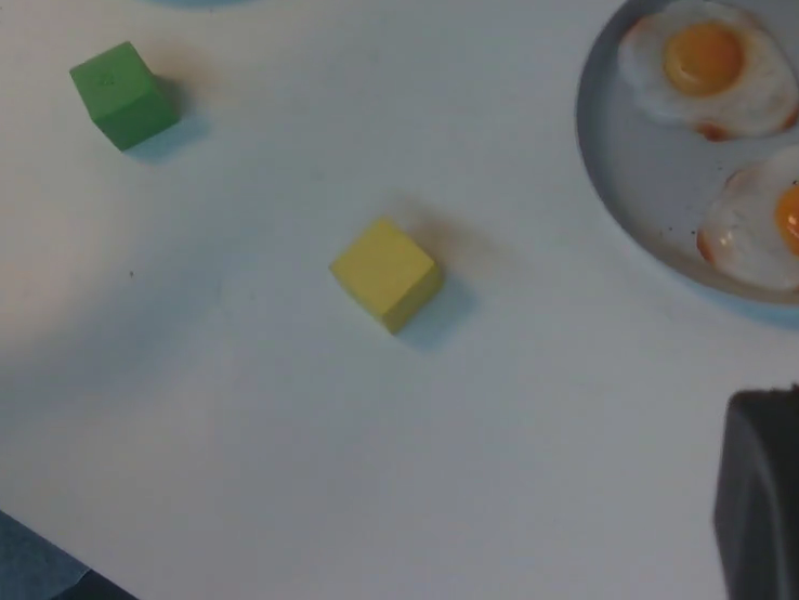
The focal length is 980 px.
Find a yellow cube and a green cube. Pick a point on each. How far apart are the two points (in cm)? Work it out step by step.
Yellow cube: pixel (385, 271), depth ≈ 43.4 cm
Green cube: pixel (131, 108), depth ≈ 49.0 cm
Gap across the image ≈ 15.0 cm
Depth gap = 49.0 - 43.4 = 5.6 cm
Distance = √(gap across the image² + depth gap²) = √(15.0² + 5.6²) = 16.0 cm
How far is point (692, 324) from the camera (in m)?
0.44
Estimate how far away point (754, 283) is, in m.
0.44
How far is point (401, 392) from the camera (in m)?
0.45
